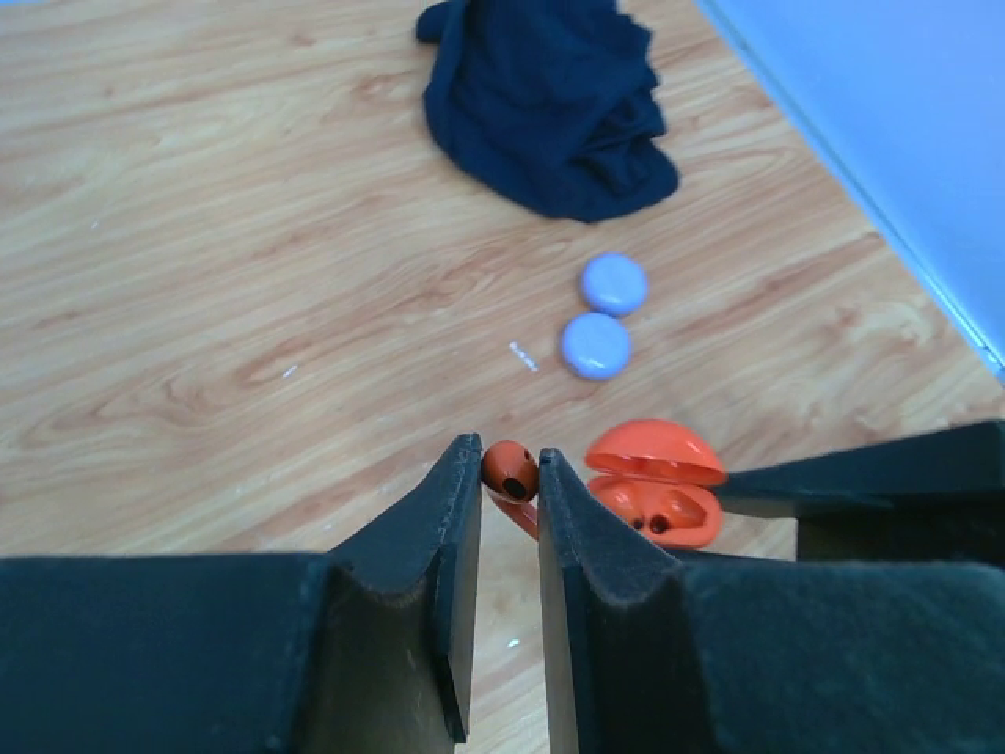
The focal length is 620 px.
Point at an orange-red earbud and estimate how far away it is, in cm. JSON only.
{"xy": [504, 470], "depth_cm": 14.1}
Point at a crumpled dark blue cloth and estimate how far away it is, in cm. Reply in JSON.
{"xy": [544, 95], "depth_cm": 43.3}
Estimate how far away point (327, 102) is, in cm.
47.9
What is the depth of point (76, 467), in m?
0.344
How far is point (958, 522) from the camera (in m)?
0.188
